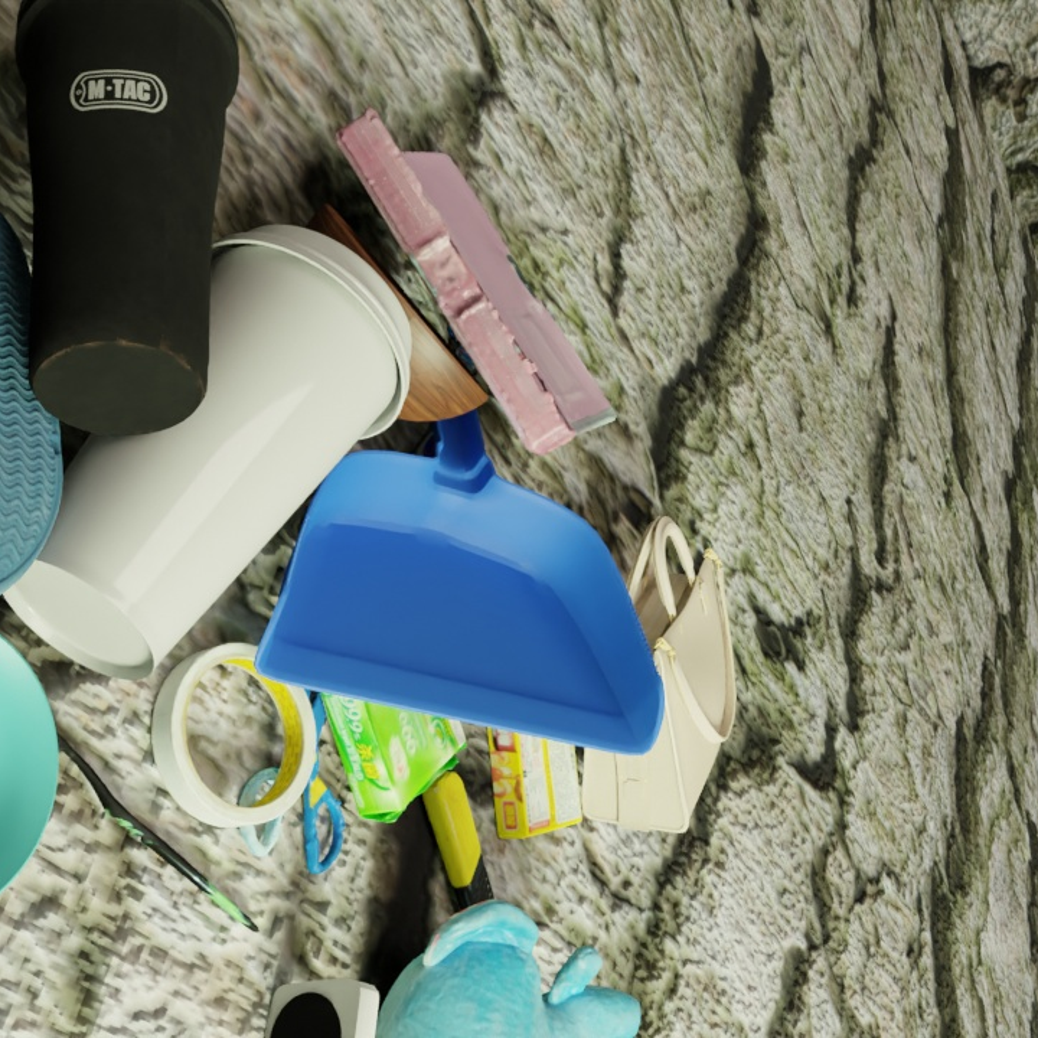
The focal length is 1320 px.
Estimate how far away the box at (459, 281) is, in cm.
86.8
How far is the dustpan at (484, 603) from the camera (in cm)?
80.4
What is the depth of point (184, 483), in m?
0.579
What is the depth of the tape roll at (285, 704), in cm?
68.5
